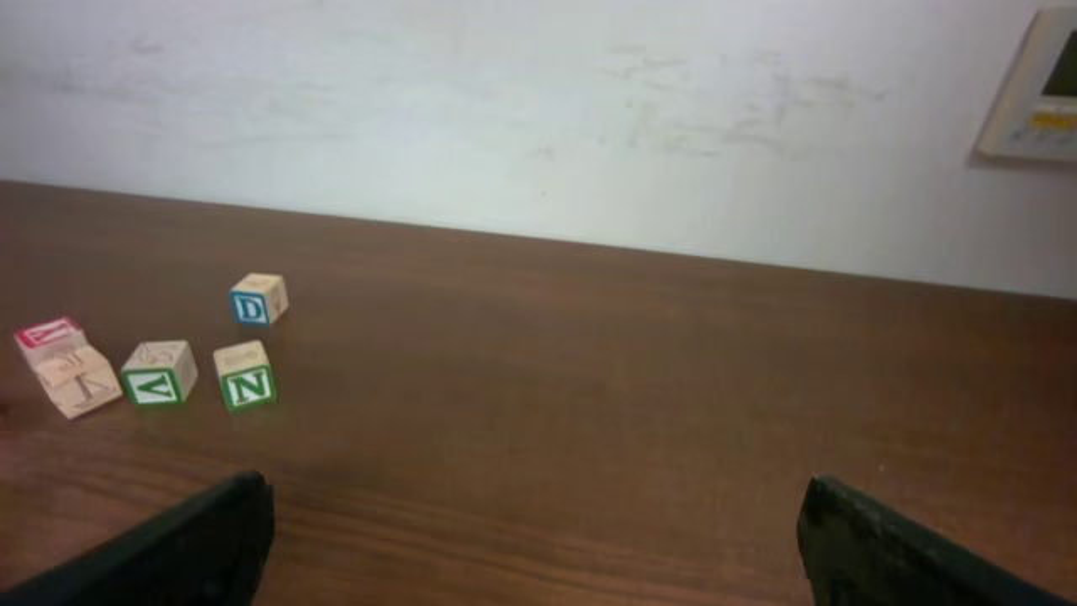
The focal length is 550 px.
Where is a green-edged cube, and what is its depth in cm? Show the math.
Position in the image: (159, 372)
Endpoints: (157, 341), (160, 404)
Span in the image = √((160 - 157)² + (404 - 341)²) = 63 px
Physical span ≈ 4.1 cm
Distance from the camera = focal length · physical span / span in the image = 550 · 4.1 / 63 = 35.8 cm
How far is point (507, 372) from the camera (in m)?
0.413
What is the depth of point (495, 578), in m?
0.266
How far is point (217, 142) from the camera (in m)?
0.642
